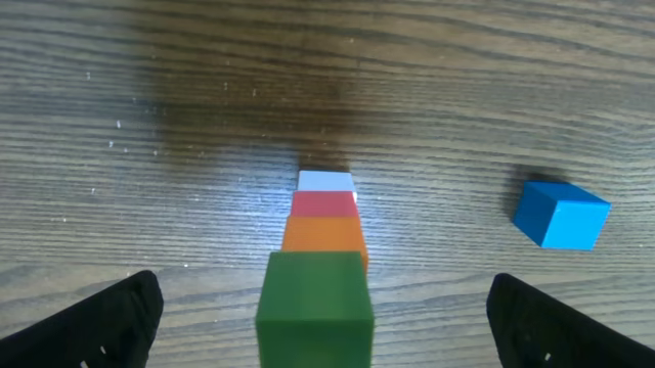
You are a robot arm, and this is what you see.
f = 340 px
The blue cube located at (560, 214) has a depth from the camera of 154 mm.
The camera depth at pixel (528, 97) is 159 mm.
For pixel (547, 275) versus pixel (340, 192), the deeper object is pixel (547, 275).
The picture puts the wooden table located at (124, 122) at a depth of 156 mm.
Measured from the camera, pixel (625, 248) is 194 mm away.
From where the picture was taken, pixel (188, 238) is about 180 mm away.
The range from the camera to pixel (182, 136) is 159 mm.
Straight-line distance, pixel (188, 238) to the blue cube located at (560, 214): 184 mm.
